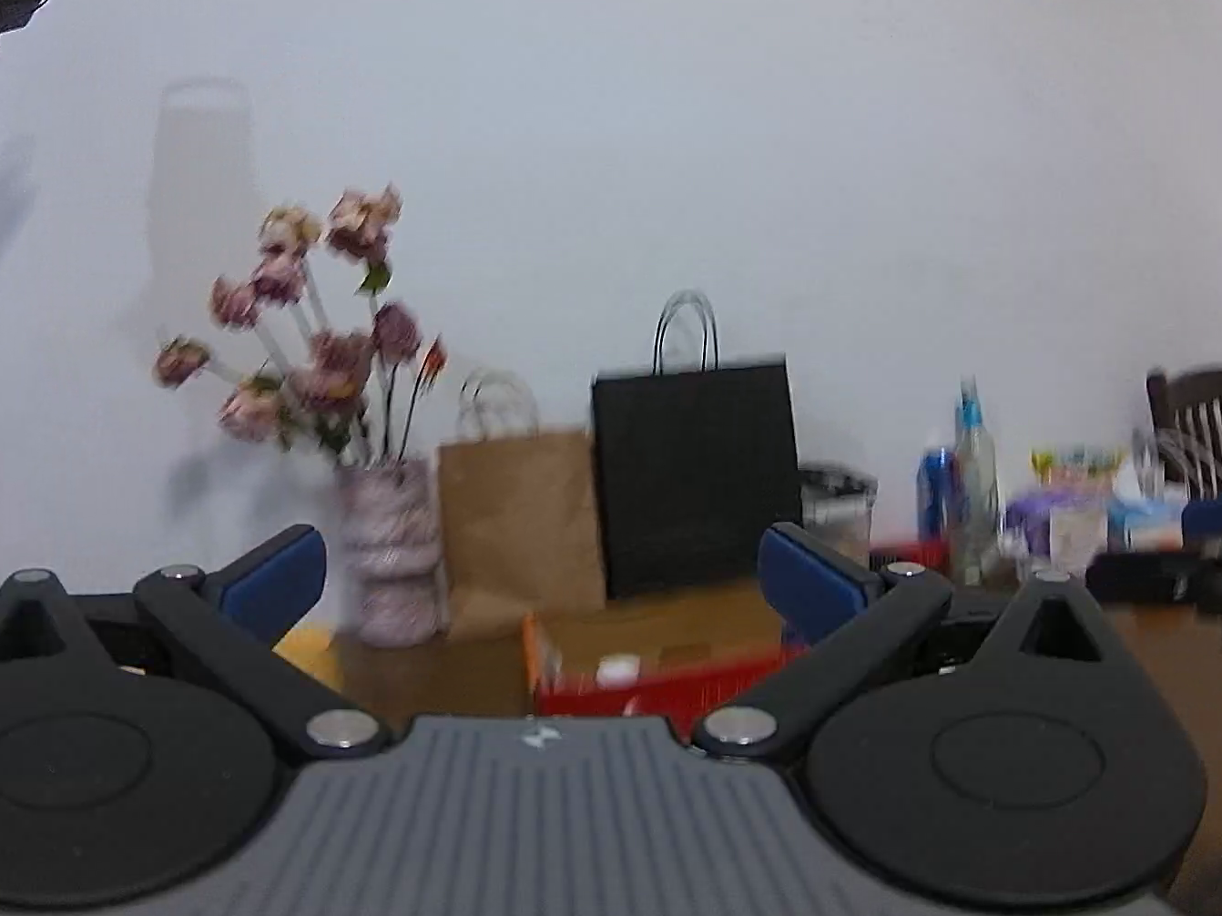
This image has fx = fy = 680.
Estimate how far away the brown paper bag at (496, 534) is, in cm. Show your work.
Actual size ≈ 20.7 cm
Edges: (442, 540), (596, 525)
Size in the image = √((596 - 442)² + (540 - 525)²) = 155 px
Distance from the camera = focal length × actual size / size in the image = 680 × 20.7 / 155 = 90.8 cm
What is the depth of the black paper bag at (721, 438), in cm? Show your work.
Actual size ≈ 25.6 cm
Edges: (595, 451), (793, 432)
Size in the image = √((793 - 595)² + (451 - 432)²) = 199 px
Distance from the camera = focal length × actual size / size in the image = 680 × 25.6 / 199 = 87.5 cm
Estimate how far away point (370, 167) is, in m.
0.992
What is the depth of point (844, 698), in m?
0.065
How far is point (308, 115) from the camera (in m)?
1.006
